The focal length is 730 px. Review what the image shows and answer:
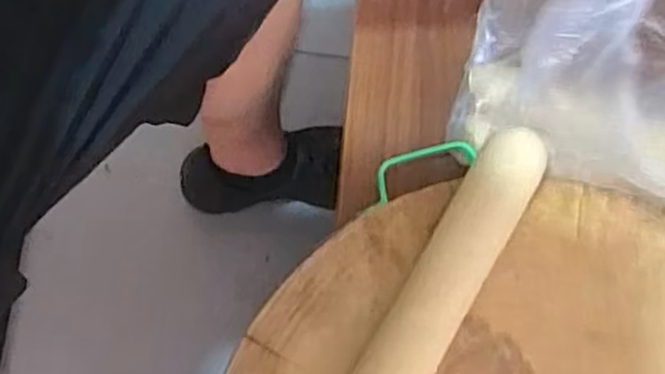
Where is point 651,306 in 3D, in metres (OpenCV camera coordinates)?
(0.216, 0.081, 0.531)

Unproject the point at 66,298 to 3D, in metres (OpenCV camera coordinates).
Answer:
(-0.319, 0.133, 0.849)

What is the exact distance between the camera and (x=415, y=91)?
24.33 inches

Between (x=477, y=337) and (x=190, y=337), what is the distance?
0.44 metres

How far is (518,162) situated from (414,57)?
161 millimetres

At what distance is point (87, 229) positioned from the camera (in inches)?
33.93

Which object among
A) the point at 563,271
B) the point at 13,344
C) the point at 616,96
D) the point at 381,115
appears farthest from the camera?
the point at 13,344

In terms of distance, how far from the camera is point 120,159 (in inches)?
34.02

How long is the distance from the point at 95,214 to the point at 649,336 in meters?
0.61

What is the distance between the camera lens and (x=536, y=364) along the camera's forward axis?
1.693 feet

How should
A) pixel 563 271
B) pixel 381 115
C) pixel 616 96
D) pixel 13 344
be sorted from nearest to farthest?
pixel 616 96, pixel 563 271, pixel 381 115, pixel 13 344

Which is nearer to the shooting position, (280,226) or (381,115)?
(381,115)

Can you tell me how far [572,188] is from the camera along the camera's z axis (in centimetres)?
54.5

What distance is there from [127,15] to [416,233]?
249 mm

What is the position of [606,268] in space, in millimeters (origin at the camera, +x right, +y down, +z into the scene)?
(188, 56, 534)

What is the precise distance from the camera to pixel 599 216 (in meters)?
0.55

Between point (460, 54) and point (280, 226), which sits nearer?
point (460, 54)

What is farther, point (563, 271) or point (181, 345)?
point (181, 345)

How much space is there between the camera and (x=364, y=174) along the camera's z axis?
24.22 inches

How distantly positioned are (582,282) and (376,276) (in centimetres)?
14.4

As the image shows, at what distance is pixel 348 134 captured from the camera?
0.62m

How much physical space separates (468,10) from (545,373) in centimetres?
30.5

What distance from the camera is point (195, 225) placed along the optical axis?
0.88 m
